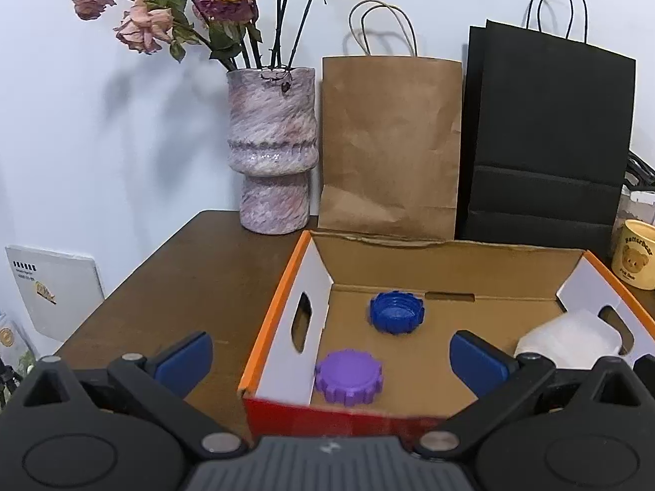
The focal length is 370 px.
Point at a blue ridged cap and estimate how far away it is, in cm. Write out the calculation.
Position in the image: (397, 312)
Edge pixels: (369, 313), (424, 313)
Size in the image = 424 - 369 = 55 px
Real size ≈ 5.3 cm
Distance = focal length * real size / size in the image = 370 * 5.3 / 55 = 35.7 cm
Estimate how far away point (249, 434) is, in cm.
23.6
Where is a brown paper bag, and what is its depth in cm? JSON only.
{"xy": [392, 144], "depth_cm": 50.7}
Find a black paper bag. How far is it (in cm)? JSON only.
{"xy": [546, 144], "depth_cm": 43.2}
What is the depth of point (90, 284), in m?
0.787
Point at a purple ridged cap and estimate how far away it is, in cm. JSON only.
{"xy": [348, 377], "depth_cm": 26.6}
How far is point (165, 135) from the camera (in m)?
0.615
